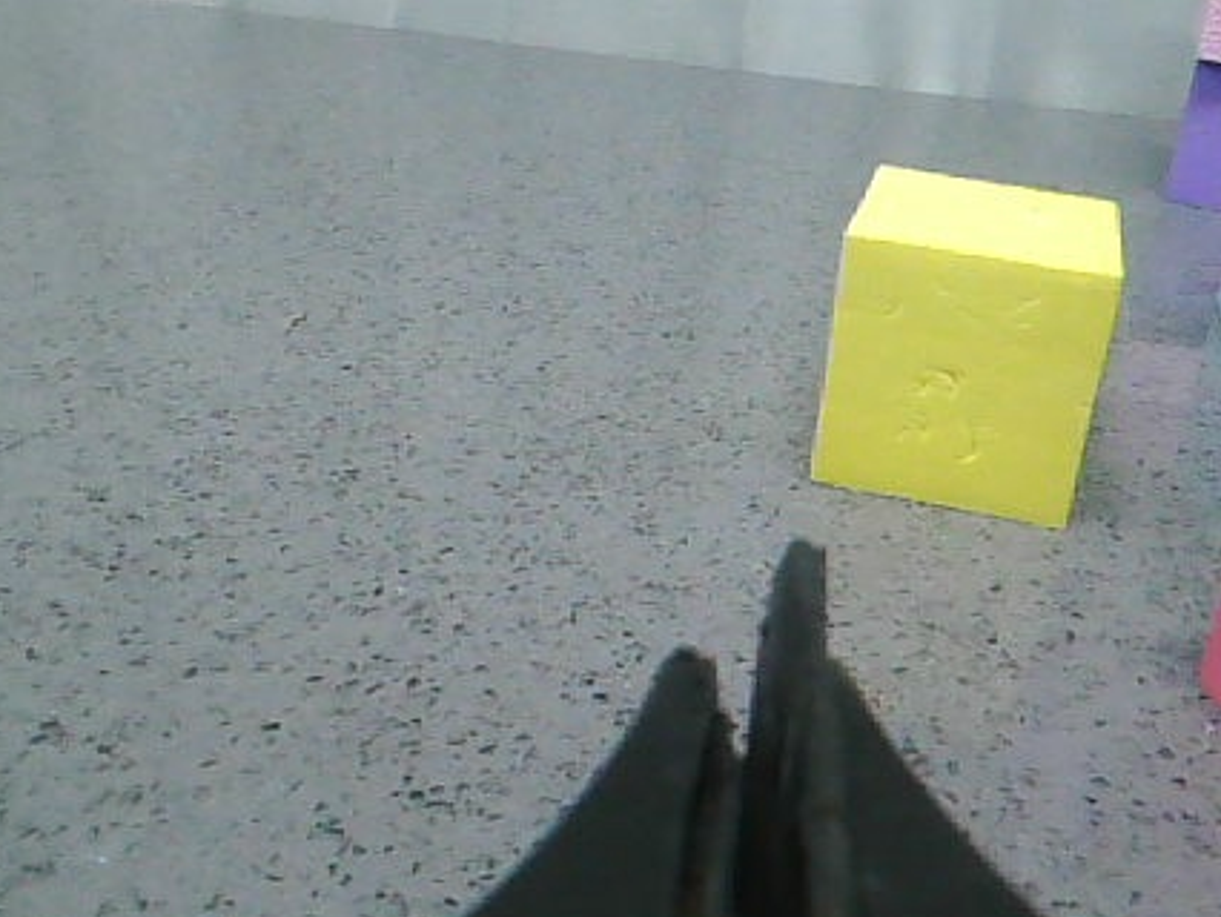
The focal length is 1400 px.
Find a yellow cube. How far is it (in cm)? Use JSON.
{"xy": [967, 339], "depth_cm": 30.6}
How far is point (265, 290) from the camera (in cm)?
39.9
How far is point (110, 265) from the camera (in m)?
0.40
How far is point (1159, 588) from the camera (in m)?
0.30
